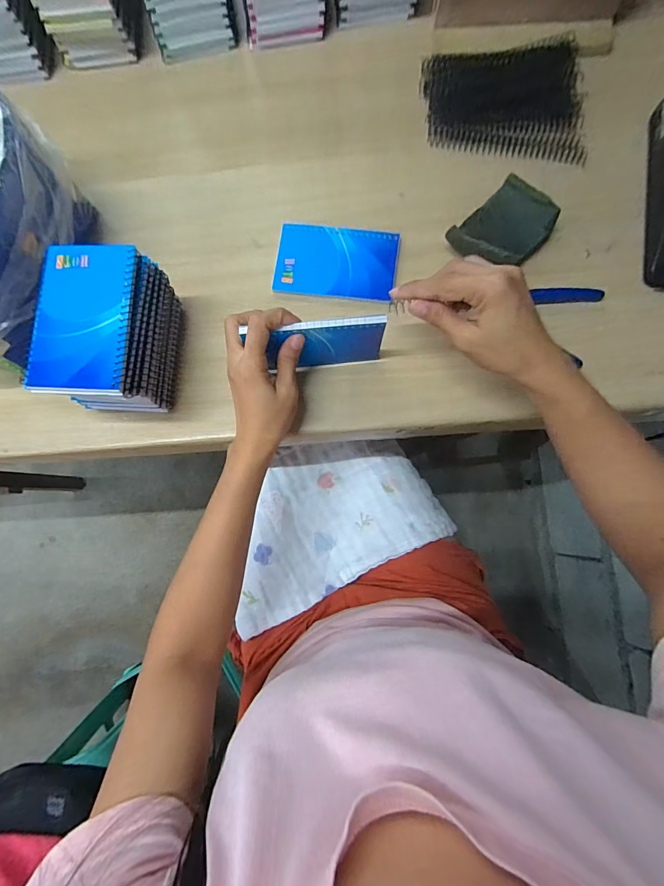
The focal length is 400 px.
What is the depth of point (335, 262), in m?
0.425
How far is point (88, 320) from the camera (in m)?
0.336
